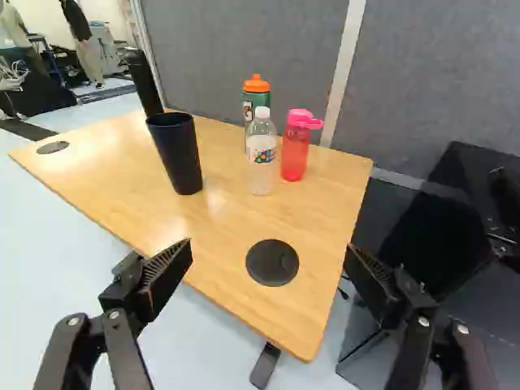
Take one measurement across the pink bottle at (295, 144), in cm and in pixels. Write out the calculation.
True span ≈ 17.4 cm
Edges: (283, 177), (308, 111)
Span in pixels = sqrt((308 - 283)^2 + (177 - 111)^2) = 71 px
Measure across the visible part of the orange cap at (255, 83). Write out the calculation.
True span ≈ 6.3 cm
Edges: (244, 83), (268, 83)
Span in pixels = 268 - 244 = 24 px
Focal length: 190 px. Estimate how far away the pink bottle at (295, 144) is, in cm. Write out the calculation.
Depth = focal length * true span / span in pixels = 190 * 17.4 / 71 = 46.6 cm
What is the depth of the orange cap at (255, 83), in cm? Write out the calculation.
Depth = focal length * true span / span in pixels = 190 * 6.3 / 24 = 49.9 cm
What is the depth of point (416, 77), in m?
0.504
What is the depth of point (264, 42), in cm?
63.1
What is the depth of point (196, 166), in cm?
44.8
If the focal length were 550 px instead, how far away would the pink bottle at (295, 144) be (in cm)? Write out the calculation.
Depth = focal length * true span / span in pixels = 550 * 17.4 / 71 = 134.8 cm
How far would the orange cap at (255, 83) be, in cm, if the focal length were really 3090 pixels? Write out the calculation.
Depth = focal length * true span / span in pixels = 3090 * 6.3 / 24 = 811.1 cm
